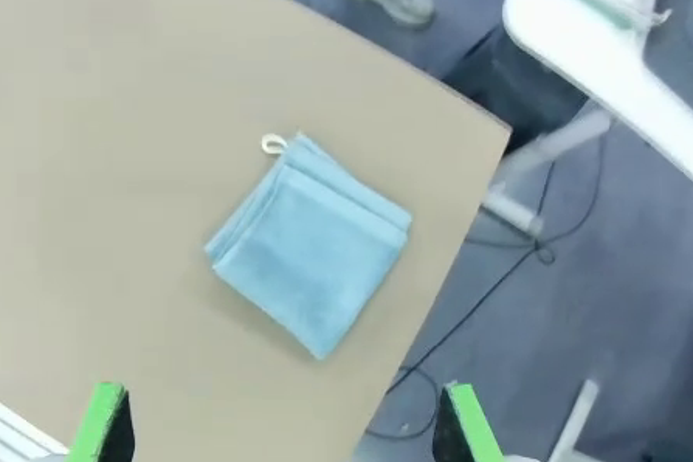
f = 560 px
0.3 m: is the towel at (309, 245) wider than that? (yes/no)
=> no
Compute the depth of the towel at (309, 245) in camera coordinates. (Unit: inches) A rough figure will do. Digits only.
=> 24
